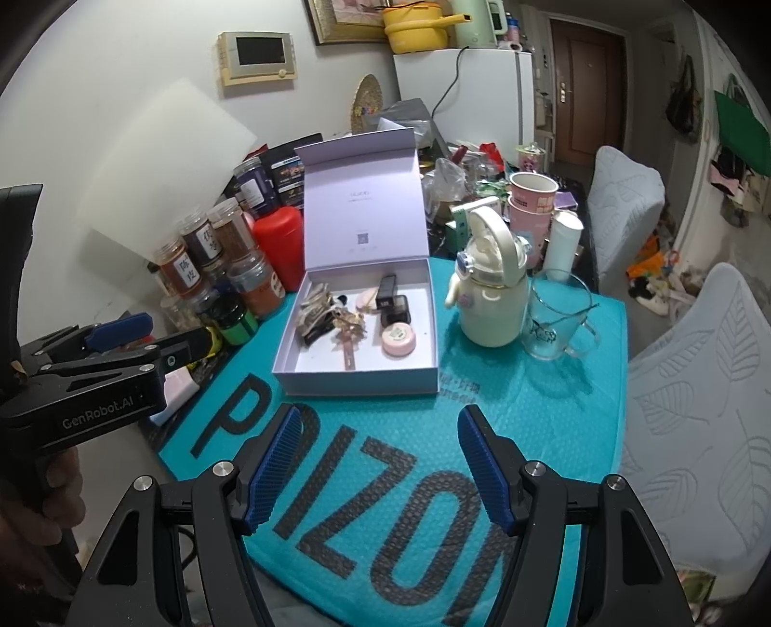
What's the actual width across the round pink compact near [400, 340] (mm)? No need to be exact.
=> 49
Compare the depth of the round pink compact near [400, 340] and the box near [365, 218]; which is closer to the camera?
=> round pink compact
